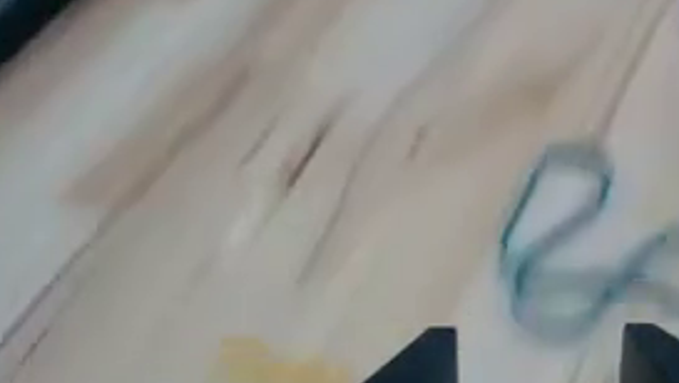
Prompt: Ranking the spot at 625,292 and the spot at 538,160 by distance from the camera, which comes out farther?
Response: The spot at 538,160

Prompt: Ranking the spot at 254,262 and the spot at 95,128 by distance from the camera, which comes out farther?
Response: The spot at 95,128

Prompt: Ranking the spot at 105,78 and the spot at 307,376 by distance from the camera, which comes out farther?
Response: The spot at 105,78

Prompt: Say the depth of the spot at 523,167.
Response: About 29.6 cm

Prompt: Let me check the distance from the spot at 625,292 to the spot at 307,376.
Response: About 10.8 cm

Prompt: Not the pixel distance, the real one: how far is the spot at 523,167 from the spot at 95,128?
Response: About 17.1 cm

